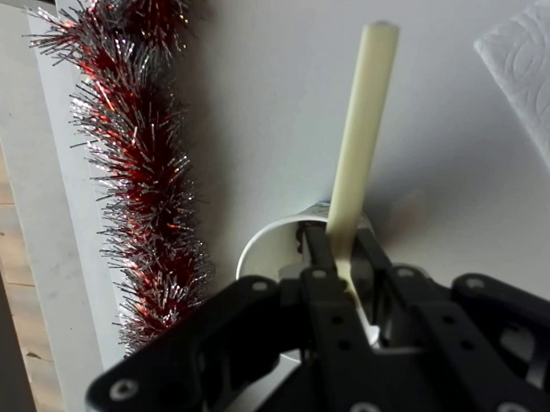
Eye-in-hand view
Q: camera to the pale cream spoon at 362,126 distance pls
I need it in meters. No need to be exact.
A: 0.14 m
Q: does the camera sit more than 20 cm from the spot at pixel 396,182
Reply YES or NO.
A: YES
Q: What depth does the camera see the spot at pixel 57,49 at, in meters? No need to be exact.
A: 0.32 m
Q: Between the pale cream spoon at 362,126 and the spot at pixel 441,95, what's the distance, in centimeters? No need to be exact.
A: 19 cm
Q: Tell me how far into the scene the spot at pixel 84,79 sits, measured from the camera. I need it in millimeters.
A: 326 mm
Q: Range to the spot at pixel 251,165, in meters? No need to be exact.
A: 0.35 m
